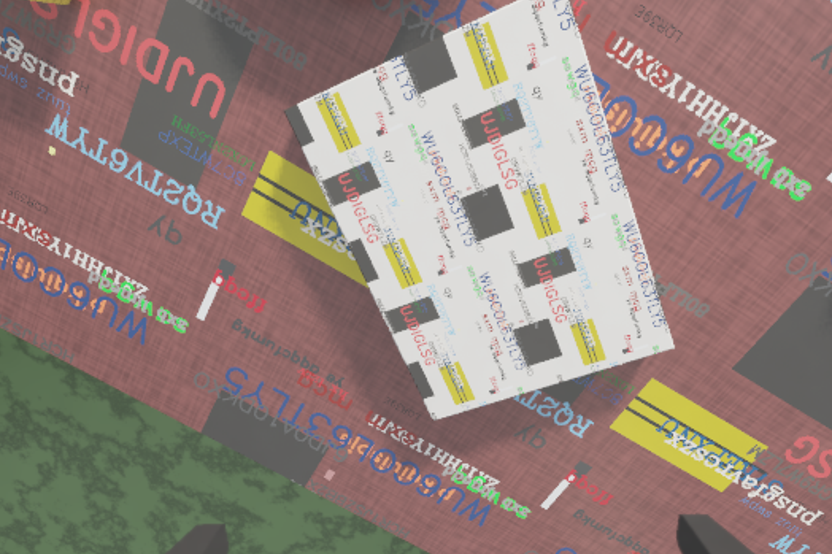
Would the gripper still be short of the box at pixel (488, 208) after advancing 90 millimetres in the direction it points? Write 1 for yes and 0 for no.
1
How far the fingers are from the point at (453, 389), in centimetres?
I estimate 22.3 centimetres.
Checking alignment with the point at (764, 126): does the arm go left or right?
For the point at (764, 126), it's right.
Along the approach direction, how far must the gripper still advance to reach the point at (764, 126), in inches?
8.4 inches.
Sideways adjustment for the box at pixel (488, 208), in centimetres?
My estimate is 2.1 centimetres right.
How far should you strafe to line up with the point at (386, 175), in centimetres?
Close to 2.8 centimetres left.
